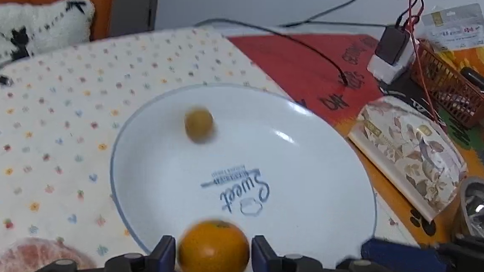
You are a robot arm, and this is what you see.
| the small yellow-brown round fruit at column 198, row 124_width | 2.8 cm. |
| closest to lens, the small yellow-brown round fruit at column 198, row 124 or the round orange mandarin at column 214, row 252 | The round orange mandarin. |
